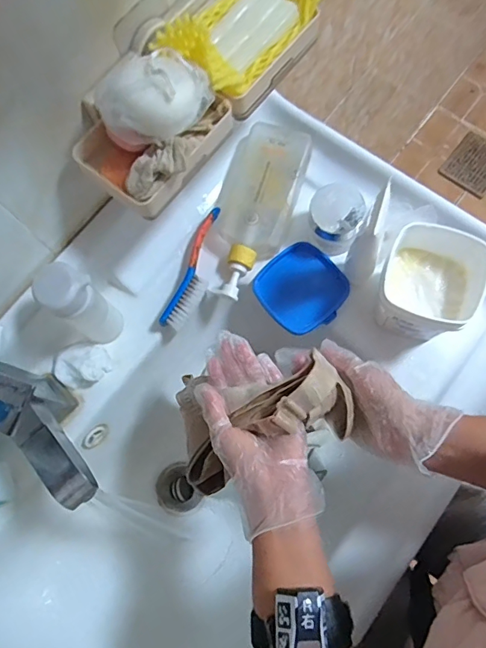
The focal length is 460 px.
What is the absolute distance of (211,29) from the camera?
461 mm

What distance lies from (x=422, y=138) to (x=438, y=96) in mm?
134

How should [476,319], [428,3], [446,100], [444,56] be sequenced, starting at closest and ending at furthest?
[476,319] → [428,3] → [444,56] → [446,100]

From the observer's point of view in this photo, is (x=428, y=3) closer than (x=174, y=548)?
No

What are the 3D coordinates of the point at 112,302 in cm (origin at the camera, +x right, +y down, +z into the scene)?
(-15.3, -2.3, 56.0)

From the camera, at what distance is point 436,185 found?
61.16 inches

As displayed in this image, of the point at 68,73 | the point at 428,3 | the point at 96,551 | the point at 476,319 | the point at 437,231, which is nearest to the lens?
the point at 68,73

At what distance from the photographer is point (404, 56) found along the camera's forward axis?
3.454ft

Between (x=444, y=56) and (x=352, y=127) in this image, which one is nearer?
(x=352, y=127)

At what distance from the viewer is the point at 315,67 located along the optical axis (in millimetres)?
740

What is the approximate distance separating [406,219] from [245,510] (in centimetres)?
37.1

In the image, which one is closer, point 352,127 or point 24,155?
point 24,155

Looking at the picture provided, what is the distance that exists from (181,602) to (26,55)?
58.3 cm

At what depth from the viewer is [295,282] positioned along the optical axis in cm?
54.8

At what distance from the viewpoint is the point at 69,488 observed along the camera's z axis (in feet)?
1.269

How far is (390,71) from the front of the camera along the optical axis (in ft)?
3.421

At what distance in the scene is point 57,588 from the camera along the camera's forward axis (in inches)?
21.32

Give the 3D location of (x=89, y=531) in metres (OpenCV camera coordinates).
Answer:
(-0.195, 0.267, 0.582)

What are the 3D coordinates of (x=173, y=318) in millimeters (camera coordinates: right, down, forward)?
(-77, -5, 530)

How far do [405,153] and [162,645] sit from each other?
1591 millimetres

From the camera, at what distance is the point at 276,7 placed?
0.450 m

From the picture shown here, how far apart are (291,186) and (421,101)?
1.177m

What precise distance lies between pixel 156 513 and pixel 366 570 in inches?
11.64
